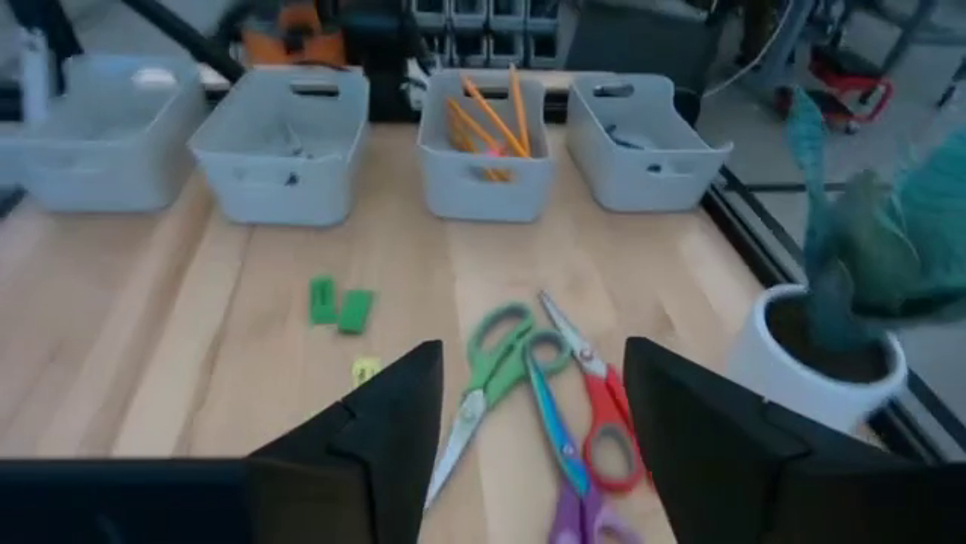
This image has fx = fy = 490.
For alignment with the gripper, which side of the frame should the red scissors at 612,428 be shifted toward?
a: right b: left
b
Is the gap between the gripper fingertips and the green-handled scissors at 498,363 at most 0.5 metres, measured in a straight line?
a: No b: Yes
b
